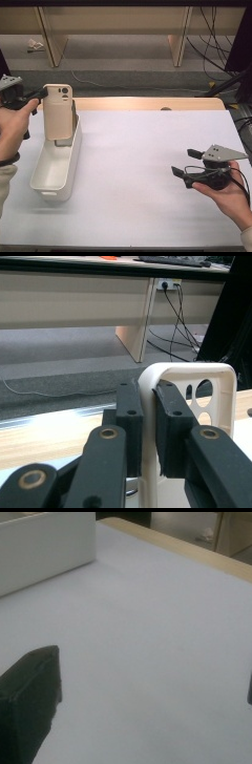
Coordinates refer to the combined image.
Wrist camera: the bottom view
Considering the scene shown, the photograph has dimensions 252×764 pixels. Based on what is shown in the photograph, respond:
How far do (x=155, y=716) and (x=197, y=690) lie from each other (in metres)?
0.048

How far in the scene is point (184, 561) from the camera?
44.3cm

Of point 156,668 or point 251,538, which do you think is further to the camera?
point 251,538

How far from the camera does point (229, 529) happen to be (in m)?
1.807

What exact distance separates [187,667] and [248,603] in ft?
0.498

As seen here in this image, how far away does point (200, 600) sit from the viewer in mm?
354

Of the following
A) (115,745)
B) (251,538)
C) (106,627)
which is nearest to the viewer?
(115,745)

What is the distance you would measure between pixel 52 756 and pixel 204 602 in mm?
261

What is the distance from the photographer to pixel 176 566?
428 millimetres

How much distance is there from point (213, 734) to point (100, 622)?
18.2 cm

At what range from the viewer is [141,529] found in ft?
2.043

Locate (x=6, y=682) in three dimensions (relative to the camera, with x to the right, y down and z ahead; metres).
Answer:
(-0.032, 0.012, 0.071)

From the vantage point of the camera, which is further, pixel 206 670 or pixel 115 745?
pixel 206 670

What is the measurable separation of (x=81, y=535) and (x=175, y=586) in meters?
0.159

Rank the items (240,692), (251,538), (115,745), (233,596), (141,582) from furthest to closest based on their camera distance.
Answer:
(251,538), (141,582), (233,596), (240,692), (115,745)

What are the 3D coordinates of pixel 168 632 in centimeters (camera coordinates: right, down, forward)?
(5.0, -0.6, 30.8)

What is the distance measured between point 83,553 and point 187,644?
232 mm

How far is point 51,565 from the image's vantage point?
1.284ft

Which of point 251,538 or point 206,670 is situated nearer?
point 206,670

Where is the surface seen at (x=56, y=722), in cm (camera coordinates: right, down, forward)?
(-5.9, 7.2, 22.4)

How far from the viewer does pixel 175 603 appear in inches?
13.87

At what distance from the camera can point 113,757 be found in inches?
7.82

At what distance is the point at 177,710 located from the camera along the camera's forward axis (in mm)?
229
